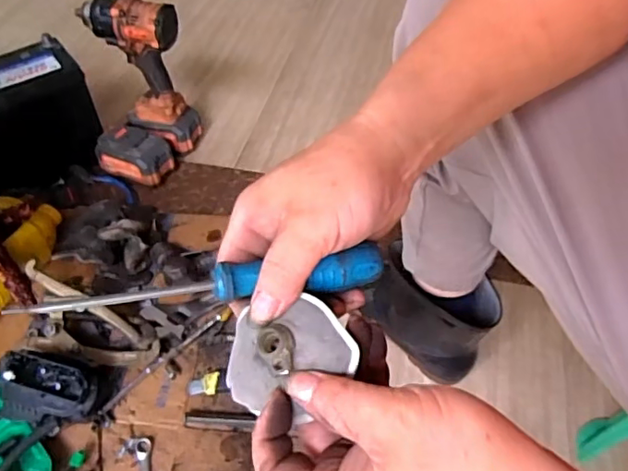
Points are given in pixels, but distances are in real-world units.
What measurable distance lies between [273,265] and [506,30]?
183mm

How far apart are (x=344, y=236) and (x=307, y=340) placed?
55 mm

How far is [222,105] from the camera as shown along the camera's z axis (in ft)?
3.787

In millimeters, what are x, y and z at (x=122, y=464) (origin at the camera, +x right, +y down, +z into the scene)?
(-234, 279, 659)

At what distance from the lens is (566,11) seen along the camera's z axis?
1.040 feet

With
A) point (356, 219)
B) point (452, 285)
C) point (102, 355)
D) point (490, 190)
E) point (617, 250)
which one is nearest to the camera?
point (356, 219)

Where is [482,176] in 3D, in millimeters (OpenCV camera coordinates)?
(133, -46, 447)

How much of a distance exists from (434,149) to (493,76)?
2.05 inches

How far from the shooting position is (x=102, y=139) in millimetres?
964

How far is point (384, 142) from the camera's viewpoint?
288 mm

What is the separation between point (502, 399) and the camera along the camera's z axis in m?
0.724

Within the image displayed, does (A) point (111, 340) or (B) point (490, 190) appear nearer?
(B) point (490, 190)

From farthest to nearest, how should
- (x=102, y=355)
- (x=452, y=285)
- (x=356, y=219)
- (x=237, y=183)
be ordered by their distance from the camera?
(x=237, y=183) → (x=102, y=355) → (x=452, y=285) → (x=356, y=219)

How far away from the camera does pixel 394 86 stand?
0.978 feet

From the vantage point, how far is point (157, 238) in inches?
34.13

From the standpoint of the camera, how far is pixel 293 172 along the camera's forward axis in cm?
28.3

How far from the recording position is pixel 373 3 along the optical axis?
1.434 meters

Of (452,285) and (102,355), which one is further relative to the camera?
(102,355)

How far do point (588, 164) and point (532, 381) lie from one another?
45.1 cm

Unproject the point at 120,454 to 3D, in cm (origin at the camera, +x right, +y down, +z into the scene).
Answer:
(-23.8, 27.0, 66.5)

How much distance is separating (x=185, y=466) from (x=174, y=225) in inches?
15.82

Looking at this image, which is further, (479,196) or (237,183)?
(237,183)

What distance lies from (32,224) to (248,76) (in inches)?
24.29
